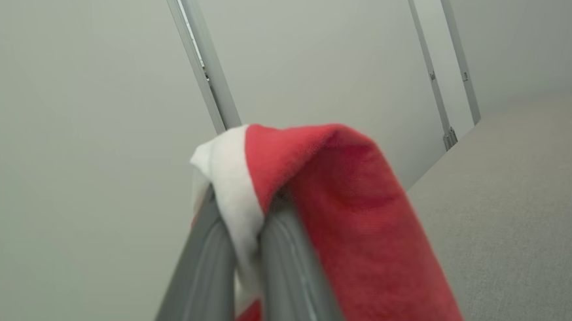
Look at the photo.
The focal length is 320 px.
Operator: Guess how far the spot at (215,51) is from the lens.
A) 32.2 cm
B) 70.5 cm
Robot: B) 70.5 cm
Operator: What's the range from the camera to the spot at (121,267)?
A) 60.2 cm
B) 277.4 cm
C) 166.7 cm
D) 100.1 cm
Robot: A) 60.2 cm
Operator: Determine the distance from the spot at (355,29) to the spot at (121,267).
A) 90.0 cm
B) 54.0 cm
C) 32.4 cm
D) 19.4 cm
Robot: A) 90.0 cm
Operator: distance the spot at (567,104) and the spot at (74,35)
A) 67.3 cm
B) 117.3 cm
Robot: B) 117.3 cm
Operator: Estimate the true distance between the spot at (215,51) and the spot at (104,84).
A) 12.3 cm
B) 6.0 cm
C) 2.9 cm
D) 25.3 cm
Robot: D) 25.3 cm
